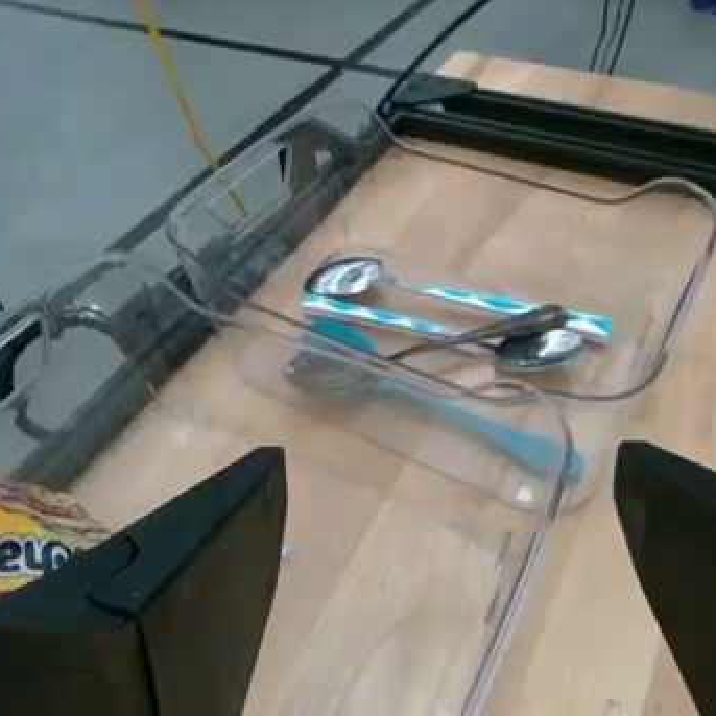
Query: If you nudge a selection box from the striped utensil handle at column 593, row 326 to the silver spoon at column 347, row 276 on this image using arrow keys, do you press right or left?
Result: left
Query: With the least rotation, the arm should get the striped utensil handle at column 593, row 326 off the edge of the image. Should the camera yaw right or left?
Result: left
